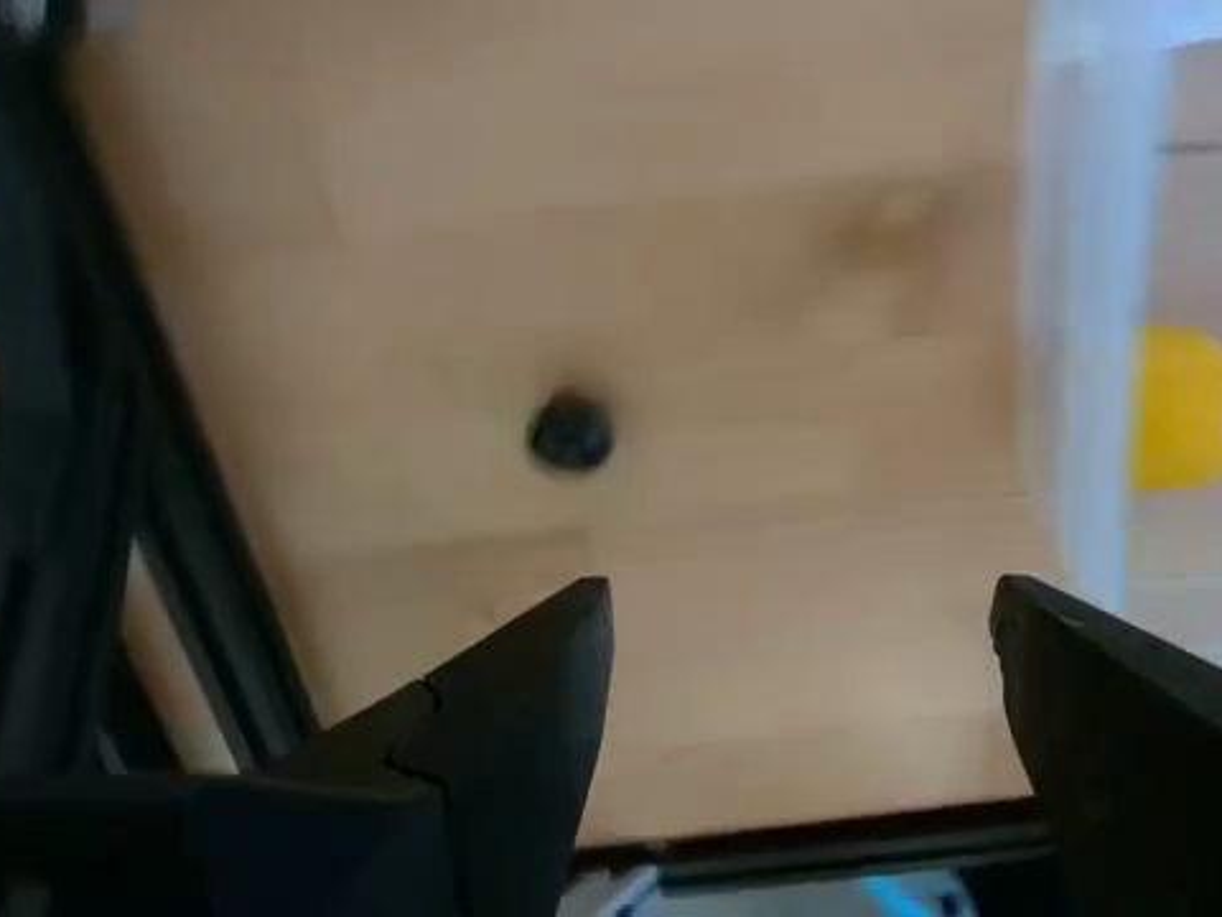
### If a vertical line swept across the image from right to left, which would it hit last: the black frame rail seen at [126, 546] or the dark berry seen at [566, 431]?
the black frame rail

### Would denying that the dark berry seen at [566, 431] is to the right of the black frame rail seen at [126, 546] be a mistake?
yes

